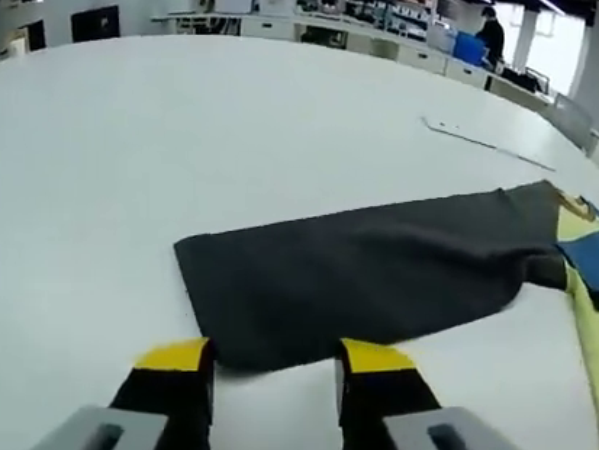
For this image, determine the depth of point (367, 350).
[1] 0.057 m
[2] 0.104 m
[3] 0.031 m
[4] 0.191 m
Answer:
[2] 0.104 m
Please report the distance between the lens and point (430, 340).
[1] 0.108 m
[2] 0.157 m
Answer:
[2] 0.157 m
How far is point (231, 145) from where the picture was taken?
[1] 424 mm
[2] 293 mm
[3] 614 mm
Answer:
[2] 293 mm
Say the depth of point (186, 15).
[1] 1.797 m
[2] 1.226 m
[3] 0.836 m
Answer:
[1] 1.797 m
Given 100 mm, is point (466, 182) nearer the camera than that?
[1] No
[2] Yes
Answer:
[1] No
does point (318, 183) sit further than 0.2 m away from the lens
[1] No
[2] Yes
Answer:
[2] Yes
